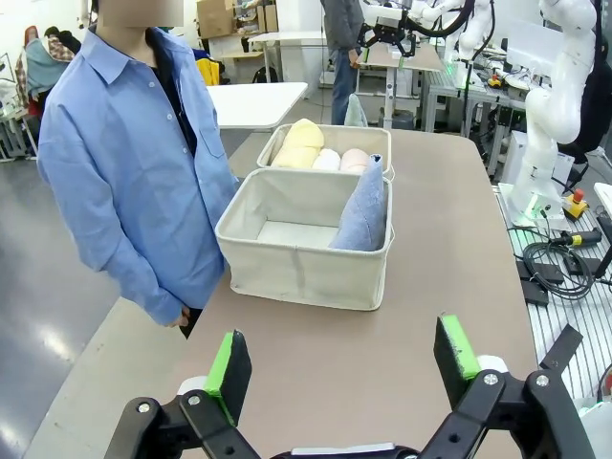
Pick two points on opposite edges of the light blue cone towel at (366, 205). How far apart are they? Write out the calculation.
Physical size: about 7.1 cm
Edge pixels: (349, 199), (386, 213)
Size in pixels = sqrt((386 - 349)^2 + (213 - 199)^2) = 40 px
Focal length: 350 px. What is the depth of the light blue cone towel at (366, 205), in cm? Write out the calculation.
Distance = focal length * physical size / size in pixels = 350 * 7.1 / 40 = 62.1 cm
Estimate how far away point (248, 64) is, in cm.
393.1
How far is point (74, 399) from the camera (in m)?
1.25
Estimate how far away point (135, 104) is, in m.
0.56
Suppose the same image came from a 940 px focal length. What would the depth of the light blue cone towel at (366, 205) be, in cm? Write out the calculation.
Distance = focal length * physical size / size in pixels = 940 * 7.1 / 40 = 166.8 cm
